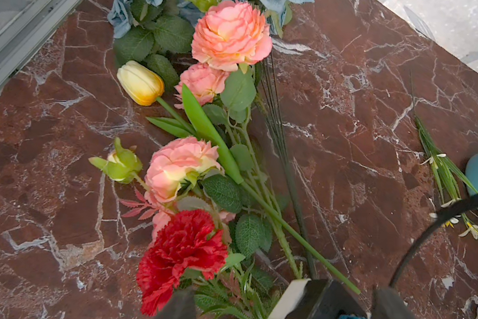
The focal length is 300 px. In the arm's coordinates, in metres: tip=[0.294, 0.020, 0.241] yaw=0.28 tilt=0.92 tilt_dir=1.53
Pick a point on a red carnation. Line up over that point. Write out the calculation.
Red carnation: at (182, 252)
Going straight down, the gripper lands at: (205, 282)
Error right in the picture ≈ -0.019 m
Error up in the picture ≈ 0.019 m
Picture right, in the arm's axes = (cos(yaw), sin(yaw)) = (cos(0.28), sin(0.28)) = (0.961, 0.276)
Picture up, in the arm's axes = (-sin(yaw), cos(yaw)) = (-0.276, 0.961)
Move = error right * picture right + error up * picture up = -0.019 * (0.961, 0.276) + 0.019 * (-0.276, 0.961) = (-0.024, 0.013) m
Target = tip + move = (0.294, 0.020) + (-0.024, 0.013) = (0.270, 0.033) m
Distance to move = sqrt((-0.024)^2 + 0.013^2) = 0.027 m
Already lined up (within 0.02 m)? 0.027 >= 0.02, so no
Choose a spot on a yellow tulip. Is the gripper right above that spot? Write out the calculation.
Yellow tulip: at (139, 82)
Going straight down, the gripper lands at: (205, 282)
Error right in the picture ≈ -0.073 m
Error up in the picture ≈ 0.167 m
Picture right, in the arm's axes = (cos(yaw), sin(yaw)) = (cos(0.28), sin(0.28)) = (0.961, 0.276)
Picture up, in the arm's axes = (-sin(yaw), cos(yaw)) = (-0.276, 0.961)
Move = error right * picture right + error up * picture up = -0.073 * (0.961, 0.276) + 0.167 * (-0.276, 0.961) = (-0.116, 0.140) m
Target = tip + move = (0.294, 0.020) + (-0.116, 0.140) = (0.178, 0.160) m
Distance to move = sqrt((-0.116)^2 + 0.140^2) = 0.182 m
Lined up (within 0.02 m)? 0.182 >= 0.02, so no
